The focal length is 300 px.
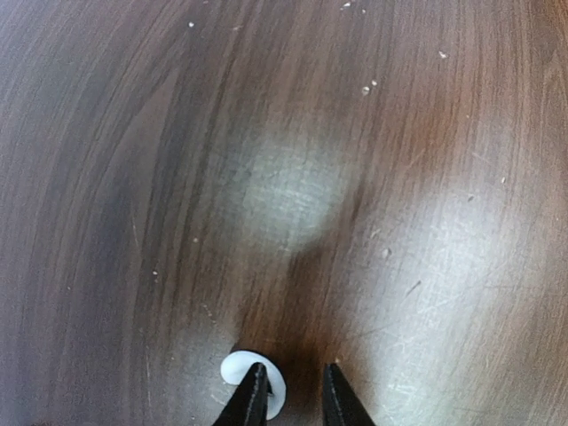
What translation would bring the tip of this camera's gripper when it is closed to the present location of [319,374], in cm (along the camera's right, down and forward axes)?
(1.0, 0.5, 1.0)

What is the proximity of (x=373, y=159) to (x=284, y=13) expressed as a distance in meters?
0.081

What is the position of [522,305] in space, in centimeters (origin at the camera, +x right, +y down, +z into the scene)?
(9.8, 3.5, 9.8)

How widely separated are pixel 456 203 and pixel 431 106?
0.041 metres

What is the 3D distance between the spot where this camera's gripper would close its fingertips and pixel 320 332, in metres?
0.019

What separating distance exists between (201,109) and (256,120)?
0.025 meters

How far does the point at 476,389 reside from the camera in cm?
9.7

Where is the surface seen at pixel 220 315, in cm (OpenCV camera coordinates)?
(-2.7, 3.5, 10.8)

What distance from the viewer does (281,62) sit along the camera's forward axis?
0.371 feet

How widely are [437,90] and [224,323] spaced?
12.7 centimetres

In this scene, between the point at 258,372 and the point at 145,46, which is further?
the point at 145,46

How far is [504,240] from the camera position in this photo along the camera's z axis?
0.101 meters

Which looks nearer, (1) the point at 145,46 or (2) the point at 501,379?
(2) the point at 501,379

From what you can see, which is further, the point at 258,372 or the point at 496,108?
the point at 496,108

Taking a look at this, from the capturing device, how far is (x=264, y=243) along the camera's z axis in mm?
108

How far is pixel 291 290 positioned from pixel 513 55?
0.155m

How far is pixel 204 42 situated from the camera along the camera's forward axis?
0.117 meters

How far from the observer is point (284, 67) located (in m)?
0.113

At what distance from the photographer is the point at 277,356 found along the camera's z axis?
0.344ft

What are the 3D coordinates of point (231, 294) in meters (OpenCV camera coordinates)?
(-0.023, 0.027, 0.108)

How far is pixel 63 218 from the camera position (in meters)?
0.117

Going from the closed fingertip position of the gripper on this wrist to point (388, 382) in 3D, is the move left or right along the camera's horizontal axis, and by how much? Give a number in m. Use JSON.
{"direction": "right", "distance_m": 0.036}

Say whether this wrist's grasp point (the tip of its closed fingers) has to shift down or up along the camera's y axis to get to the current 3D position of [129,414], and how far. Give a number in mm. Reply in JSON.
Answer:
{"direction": "down", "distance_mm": 39}

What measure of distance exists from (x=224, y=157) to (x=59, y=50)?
14.7cm

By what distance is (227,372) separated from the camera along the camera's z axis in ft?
0.347
